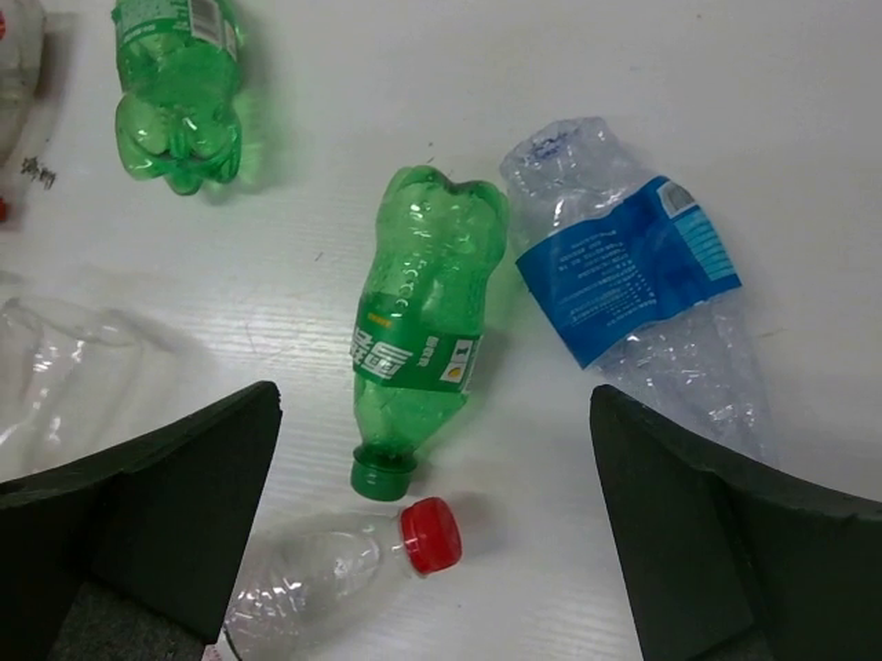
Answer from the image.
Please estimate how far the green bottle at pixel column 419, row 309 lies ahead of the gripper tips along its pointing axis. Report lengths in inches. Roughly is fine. 3 in.
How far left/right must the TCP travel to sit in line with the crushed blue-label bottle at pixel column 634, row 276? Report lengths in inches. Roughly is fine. Right: 3 in.
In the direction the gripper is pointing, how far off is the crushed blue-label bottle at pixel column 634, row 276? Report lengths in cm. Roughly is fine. 9 cm.
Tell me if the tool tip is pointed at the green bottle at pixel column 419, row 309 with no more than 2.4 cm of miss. No.
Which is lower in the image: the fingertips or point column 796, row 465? Point column 796, row 465.
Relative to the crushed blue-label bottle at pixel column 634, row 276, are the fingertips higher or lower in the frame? Lower.
